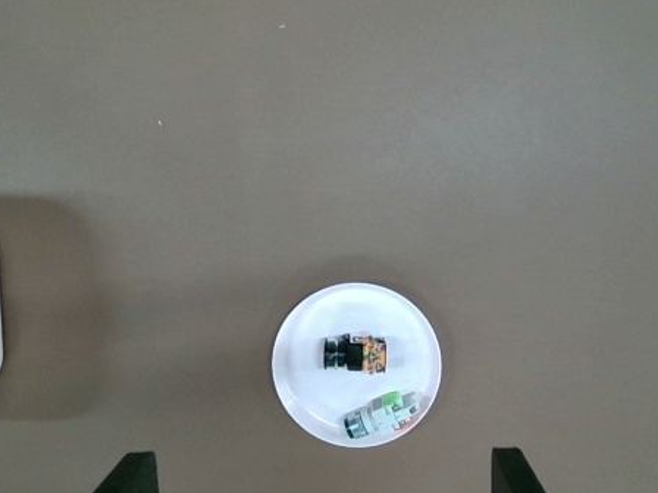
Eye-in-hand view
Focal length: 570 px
The spot at pixel column 68, row 190 appears at a camera distance of 25.3 inches.
Measured point to point, the spot at pixel column 269, row 380 and the spot at pixel column 273, row 175 are 9.0 inches apart.
Relative to the camera, the spot at pixel column 278, row 8 sits at a depth of 23.8 inches.
The z-distance from the camera to the spot at pixel column 273, row 175 is 24.4 inches.
From the lens, the spot at pixel column 630, row 407 is about 23.9 inches away.
The actual distance between the spot at pixel column 630, row 407 and the spot at pixel column 68, row 190 is close to 26.3 inches.
By my estimate, the spot at pixel column 269, row 380 is 25.3 inches from the camera.
